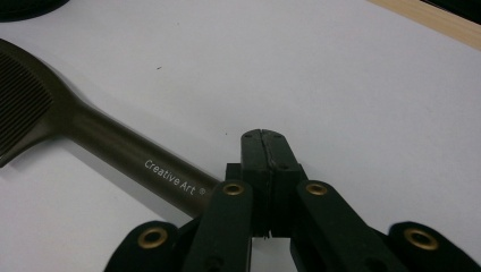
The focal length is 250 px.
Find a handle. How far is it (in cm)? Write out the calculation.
Location: (159, 171)
Endpoints: (130, 177), (150, 143)
Size in the image = sqrt((150 - 130)**2 + (177 - 143)**2) = 39 px
True size ~ 1.7 cm
Distance = focal length * true size / size in the image = 250 * 1.7 / 39 = 10.9 cm
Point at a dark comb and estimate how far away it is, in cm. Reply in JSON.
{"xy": [44, 111], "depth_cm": 12.3}
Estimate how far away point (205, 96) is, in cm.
14.9
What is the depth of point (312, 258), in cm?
6.4
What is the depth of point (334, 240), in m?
0.052
